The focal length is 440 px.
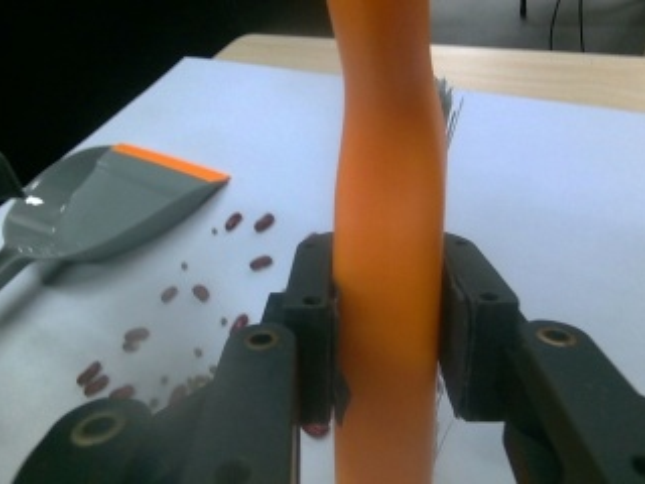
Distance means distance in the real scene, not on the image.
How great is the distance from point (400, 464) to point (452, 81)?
393 mm

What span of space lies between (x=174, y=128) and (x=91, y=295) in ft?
0.689

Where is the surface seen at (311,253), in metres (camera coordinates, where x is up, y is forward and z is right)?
(-0.002, 0.095, -0.002)

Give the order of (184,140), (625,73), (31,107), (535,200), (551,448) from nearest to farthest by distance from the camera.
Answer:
(551,448), (535,200), (625,73), (184,140), (31,107)

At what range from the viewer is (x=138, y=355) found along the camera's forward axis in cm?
29.1

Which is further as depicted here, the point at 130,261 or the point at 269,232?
the point at 130,261

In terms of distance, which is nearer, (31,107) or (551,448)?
(551,448)

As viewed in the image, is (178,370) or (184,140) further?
(184,140)

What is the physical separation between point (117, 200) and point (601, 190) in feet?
1.286

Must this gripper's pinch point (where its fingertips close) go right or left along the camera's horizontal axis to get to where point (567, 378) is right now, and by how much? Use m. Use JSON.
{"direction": "right", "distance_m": 0.019}

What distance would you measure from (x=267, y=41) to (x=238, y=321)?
440mm

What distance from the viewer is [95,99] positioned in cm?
86.3

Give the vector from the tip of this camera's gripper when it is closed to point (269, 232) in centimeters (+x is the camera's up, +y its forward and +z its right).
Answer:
(1.3, 21.7, -5.3)

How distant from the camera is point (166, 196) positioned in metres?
0.390

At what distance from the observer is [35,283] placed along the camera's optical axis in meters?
0.374

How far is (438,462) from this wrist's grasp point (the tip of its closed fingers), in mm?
134

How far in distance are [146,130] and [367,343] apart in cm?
47.9

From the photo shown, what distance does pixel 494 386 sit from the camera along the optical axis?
0.242 ft

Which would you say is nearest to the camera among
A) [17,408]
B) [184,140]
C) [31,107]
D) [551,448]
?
[551,448]

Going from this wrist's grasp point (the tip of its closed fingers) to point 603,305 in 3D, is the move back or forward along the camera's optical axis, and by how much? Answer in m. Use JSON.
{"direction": "forward", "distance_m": 0.107}

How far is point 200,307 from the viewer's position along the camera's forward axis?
0.302m

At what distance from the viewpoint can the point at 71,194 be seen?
1.434 feet

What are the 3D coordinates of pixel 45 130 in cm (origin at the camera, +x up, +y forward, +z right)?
(20.3, 81.0, -50.0)

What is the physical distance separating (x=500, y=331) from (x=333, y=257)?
0.110 ft

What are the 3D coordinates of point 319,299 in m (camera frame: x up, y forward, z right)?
(-0.010, 0.076, 0.000)

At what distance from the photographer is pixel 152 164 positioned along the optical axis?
16.88 inches

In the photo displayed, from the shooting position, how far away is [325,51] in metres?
0.515
